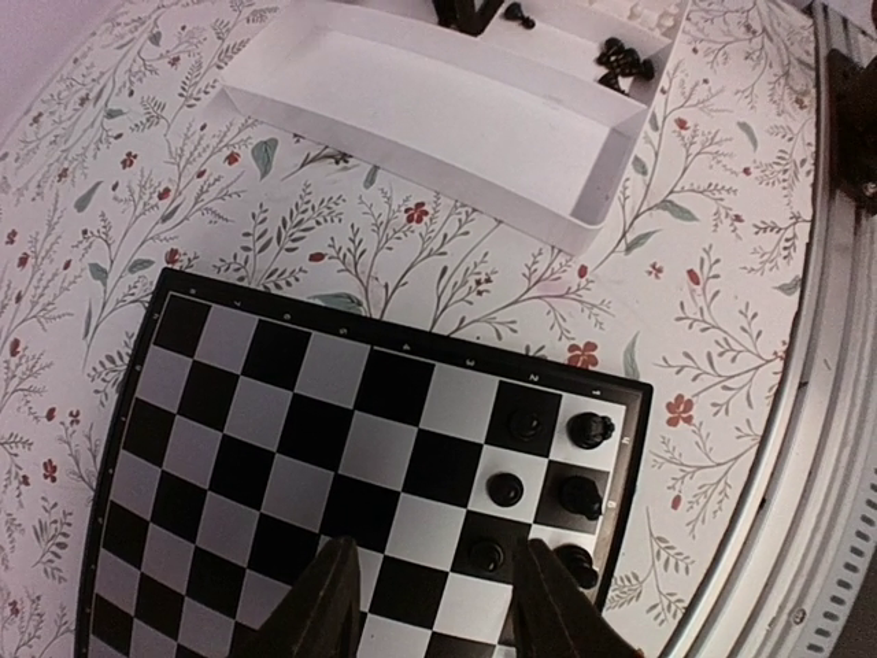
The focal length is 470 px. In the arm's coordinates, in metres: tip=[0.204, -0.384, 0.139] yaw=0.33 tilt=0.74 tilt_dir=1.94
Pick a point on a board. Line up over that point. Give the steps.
Board: at (281, 425)
Going straight down, the gripper lands at: (446, 507)
Error right in the image: about -0.081 m
Error up in the image: about 0.037 m
Image right, in the arm's axes = (cos(yaw), sin(yaw)) = (cos(0.33), sin(0.33)) = (0.946, 0.324)
Image up, in the arm's axes = (-sin(yaw), cos(yaw)) = (-0.324, 0.946)
Move = error right * image right + error up * image up = -0.081 * (0.946, 0.324) + 0.037 * (-0.324, 0.946) = (-0.089, 0.009) m
Target = tip + move = (0.204, -0.384) + (-0.089, 0.009) = (0.115, -0.375) m
Length of the move = sqrt((-0.089)^2 + 0.009^2) = 0.089 m
Lined up before the move (within 0.02 m)? 0.089 >= 0.02, so no
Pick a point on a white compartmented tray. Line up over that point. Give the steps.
White compartmented tray: at (498, 119)
Going straight down, the gripper lands at: (446, 507)
Error right in the image: about 0.034 m
Error up in the image: about 0.227 m
Image right, in the arm's axes = (cos(yaw), sin(yaw)) = (cos(0.33), sin(0.33)) = (0.946, 0.324)
Image up, in the arm's axes = (-sin(yaw), cos(yaw)) = (-0.324, 0.946)
Move = error right * image right + error up * image up = 0.034 * (0.946, 0.324) + 0.227 * (-0.324, 0.946) = (-0.041, 0.226) m
Target = tip + move = (0.204, -0.384) + (-0.041, 0.226) = (0.163, -0.158) m
Length of the move = sqrt((-0.041)^2 + 0.226^2) = 0.230 m
Lined up before the move (within 0.02 m)? 0.230 >= 0.02, so no
